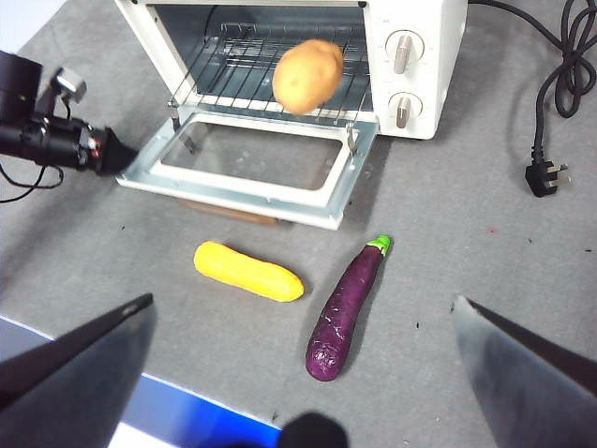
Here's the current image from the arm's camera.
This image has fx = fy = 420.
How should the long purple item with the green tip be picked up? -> Gently, around its middle
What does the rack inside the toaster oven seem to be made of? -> Metal wire
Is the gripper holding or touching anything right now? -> No, the gripper's fingers are open and there is nothing between them.
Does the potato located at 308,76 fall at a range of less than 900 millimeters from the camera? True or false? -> true
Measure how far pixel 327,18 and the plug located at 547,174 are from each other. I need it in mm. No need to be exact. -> 351
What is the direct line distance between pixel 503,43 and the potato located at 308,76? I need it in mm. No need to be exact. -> 325
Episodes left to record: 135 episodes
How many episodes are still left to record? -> There are 135 episodes left to record.
